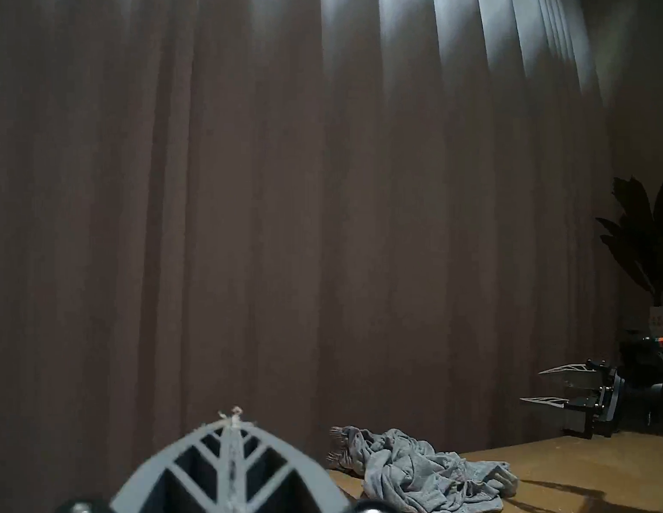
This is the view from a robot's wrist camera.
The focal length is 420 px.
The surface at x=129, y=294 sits 36.5 inches from the camera.
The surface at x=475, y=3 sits 64.5 inches from the camera.
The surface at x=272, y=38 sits 49.3 inches from the camera.
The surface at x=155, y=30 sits 40.8 inches from the camera.
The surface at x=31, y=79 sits 35.4 inches from the camera.
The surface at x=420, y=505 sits 17.6 inches from the camera.
